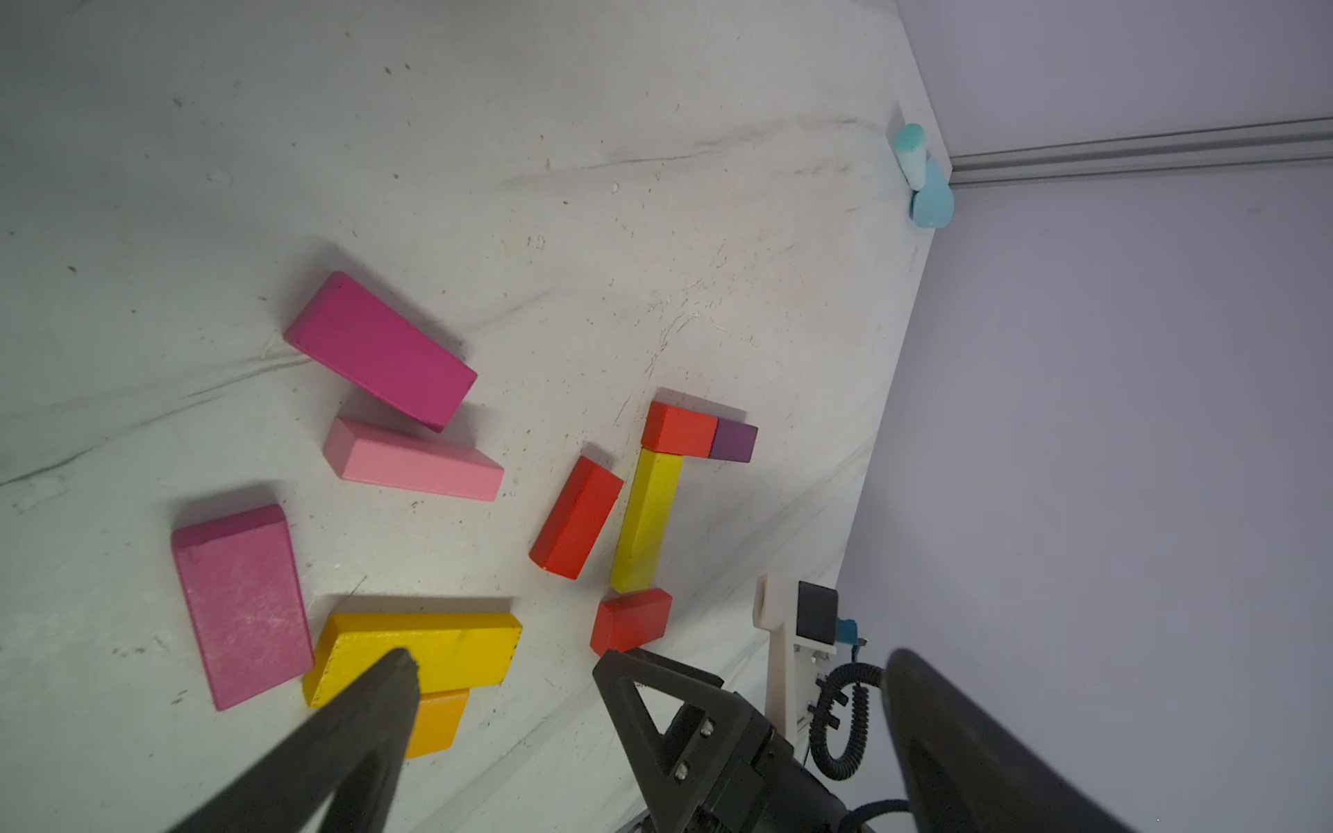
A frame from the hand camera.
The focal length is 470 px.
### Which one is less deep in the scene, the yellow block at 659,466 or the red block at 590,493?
The red block

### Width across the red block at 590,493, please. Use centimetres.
3.0 cm

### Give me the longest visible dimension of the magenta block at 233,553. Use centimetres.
6.2 cm

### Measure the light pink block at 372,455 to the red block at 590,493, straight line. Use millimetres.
121 mm

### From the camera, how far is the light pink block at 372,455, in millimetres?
165 mm

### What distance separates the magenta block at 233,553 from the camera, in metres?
0.153 m

